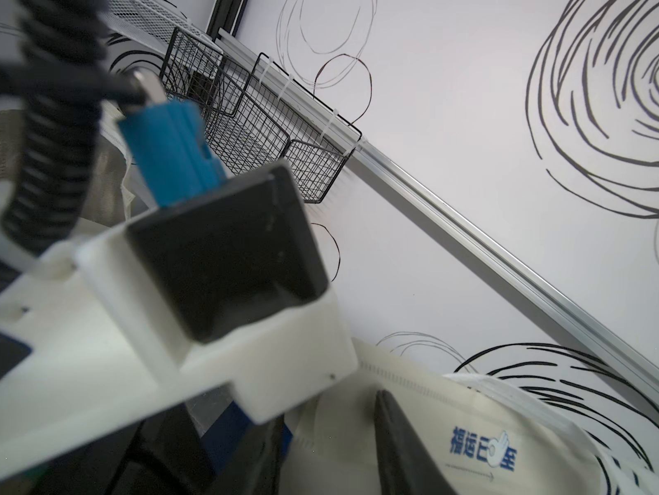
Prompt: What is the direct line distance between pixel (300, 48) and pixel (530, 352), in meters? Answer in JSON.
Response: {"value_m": 0.608}

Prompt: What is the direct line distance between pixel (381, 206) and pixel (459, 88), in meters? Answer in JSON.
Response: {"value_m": 0.192}

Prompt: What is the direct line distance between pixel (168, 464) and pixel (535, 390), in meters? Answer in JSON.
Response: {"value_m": 0.476}

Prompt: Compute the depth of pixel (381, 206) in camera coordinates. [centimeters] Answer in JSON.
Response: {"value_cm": 47.4}

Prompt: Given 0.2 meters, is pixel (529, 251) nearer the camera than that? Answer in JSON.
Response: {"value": false}

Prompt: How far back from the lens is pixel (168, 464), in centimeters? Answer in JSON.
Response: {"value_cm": 8.5}

